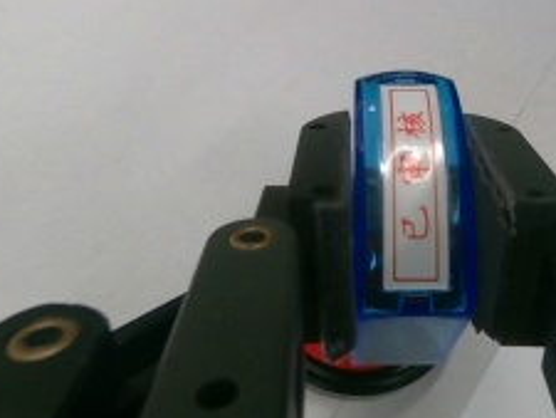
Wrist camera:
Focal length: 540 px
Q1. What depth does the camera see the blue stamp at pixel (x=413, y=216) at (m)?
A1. It's roughly 0.096 meters from the lens.

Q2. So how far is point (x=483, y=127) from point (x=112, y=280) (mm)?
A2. Approximately 130 millimeters.

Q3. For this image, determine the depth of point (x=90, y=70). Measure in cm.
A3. 22.9 centimeters or so.

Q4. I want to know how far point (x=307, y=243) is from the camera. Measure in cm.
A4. About 8.8 centimeters from the camera.

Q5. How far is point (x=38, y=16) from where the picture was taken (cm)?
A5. It's 24.4 centimeters away.

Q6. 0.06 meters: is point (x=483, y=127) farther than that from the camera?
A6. yes

